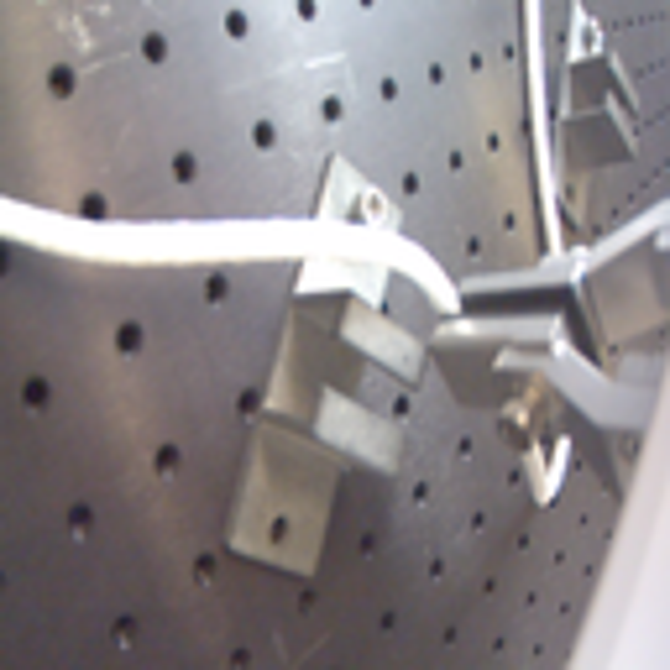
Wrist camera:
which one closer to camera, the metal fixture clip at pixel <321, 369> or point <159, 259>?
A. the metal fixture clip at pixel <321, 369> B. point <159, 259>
B
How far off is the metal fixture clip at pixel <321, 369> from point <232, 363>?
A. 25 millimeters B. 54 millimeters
A
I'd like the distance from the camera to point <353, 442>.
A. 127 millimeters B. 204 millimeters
A
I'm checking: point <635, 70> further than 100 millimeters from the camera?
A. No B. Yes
B
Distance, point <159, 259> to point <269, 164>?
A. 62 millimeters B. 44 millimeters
B
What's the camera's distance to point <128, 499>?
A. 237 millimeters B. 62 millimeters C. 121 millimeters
C
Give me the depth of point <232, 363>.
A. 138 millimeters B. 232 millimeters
A
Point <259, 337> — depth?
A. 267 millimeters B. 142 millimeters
B
